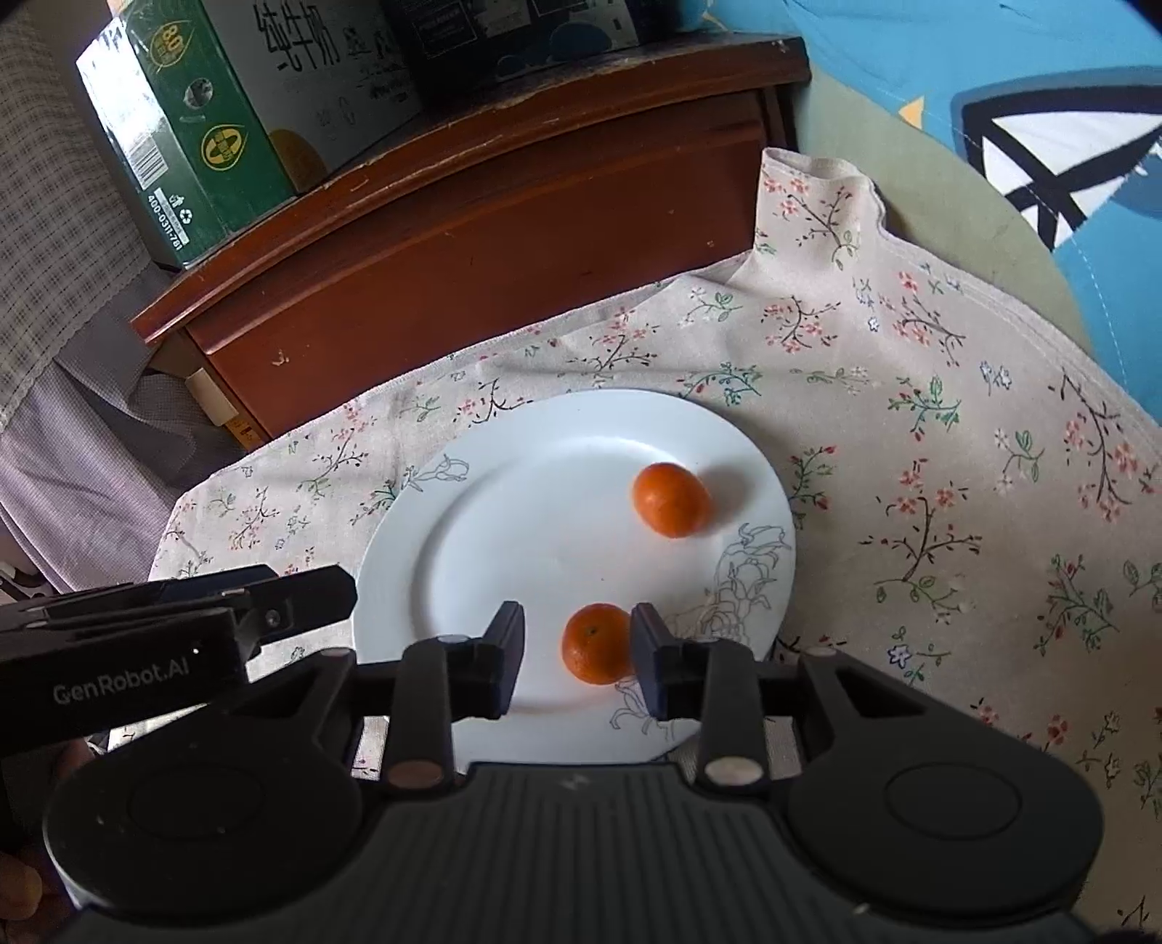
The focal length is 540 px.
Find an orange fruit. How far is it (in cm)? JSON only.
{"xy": [595, 640], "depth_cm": 18.4}
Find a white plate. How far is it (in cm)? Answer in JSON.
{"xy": [522, 513], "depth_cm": 26.8}
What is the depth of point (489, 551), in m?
0.258
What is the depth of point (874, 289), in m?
0.250
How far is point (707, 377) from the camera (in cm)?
28.0
